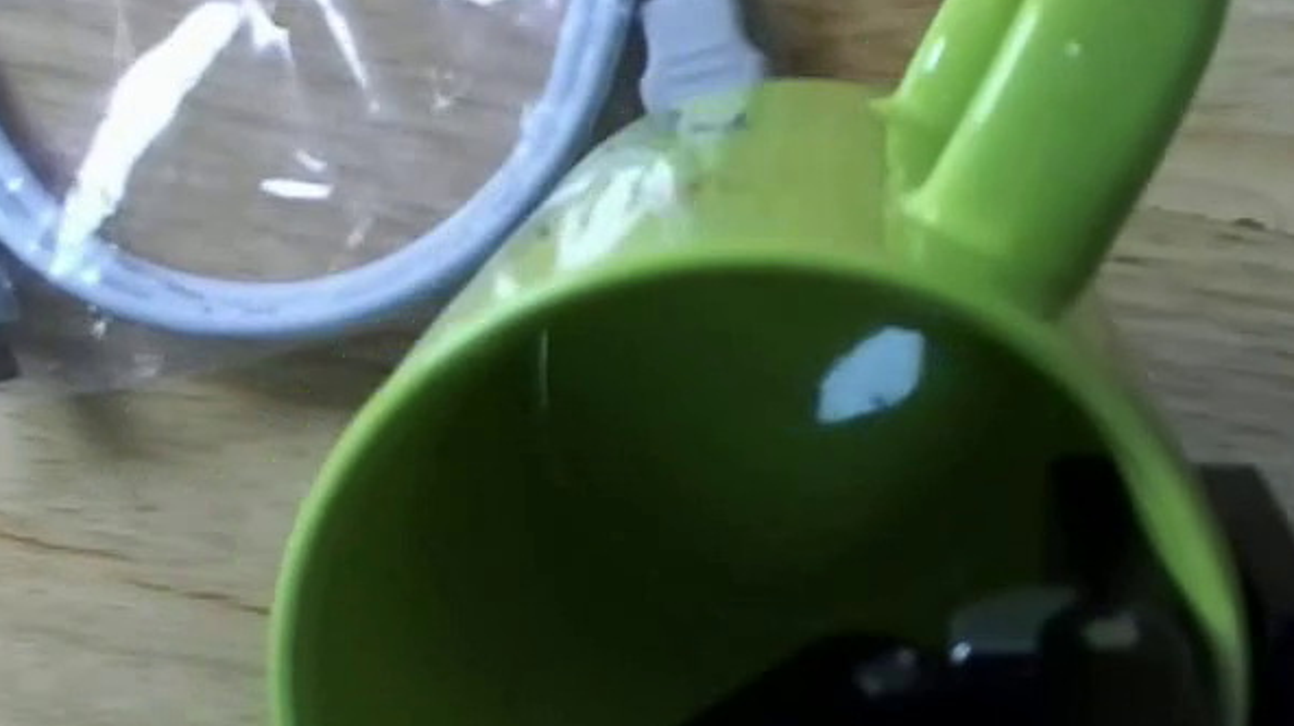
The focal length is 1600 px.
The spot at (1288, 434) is 0.0 cm above the table.
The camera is 25.5 cm above the table.
